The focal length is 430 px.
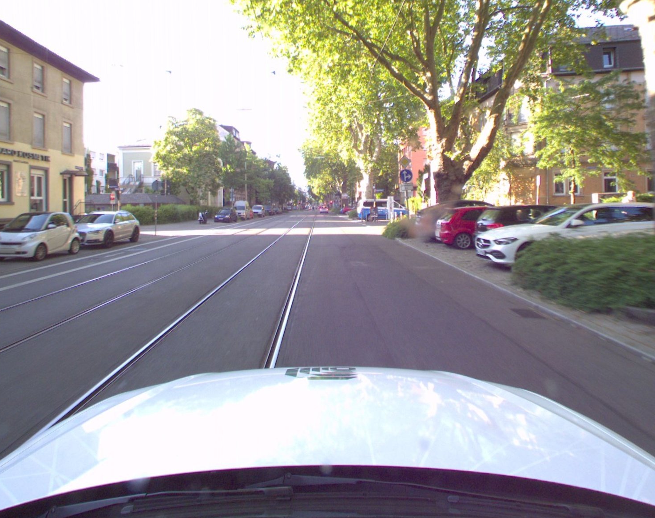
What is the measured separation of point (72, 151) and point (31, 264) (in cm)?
1548

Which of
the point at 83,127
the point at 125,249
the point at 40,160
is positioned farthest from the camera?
the point at 83,127

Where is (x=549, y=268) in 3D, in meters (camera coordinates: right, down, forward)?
(3.75, 0.13, 7.50)

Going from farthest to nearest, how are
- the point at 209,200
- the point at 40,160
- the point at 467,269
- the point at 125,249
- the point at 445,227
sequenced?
the point at 209,200
the point at 40,160
the point at 125,249
the point at 445,227
the point at 467,269

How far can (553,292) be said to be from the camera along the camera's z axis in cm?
716

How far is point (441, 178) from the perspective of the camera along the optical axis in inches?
771

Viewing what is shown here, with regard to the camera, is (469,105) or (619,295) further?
(469,105)

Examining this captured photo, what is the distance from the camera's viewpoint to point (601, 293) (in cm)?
622

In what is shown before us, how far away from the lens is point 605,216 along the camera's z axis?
9.75m

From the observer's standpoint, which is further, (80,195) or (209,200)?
(209,200)

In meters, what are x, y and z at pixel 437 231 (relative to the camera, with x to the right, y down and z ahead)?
(3.81, -0.99, 15.14)

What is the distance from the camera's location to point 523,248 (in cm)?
861

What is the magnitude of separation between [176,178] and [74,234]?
34550 millimetres

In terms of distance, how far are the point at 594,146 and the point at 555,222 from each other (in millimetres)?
18649

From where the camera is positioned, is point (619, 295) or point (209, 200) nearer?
point (619, 295)

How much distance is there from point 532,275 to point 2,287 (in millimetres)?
10788

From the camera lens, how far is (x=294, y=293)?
7.76 metres

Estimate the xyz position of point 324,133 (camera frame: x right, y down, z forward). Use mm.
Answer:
(-422, -14153, 47489)

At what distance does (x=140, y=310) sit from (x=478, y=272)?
7044mm

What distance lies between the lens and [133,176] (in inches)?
2241

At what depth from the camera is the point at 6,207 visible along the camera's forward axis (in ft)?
66.1

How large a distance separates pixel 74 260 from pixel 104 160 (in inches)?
2719

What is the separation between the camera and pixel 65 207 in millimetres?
25478
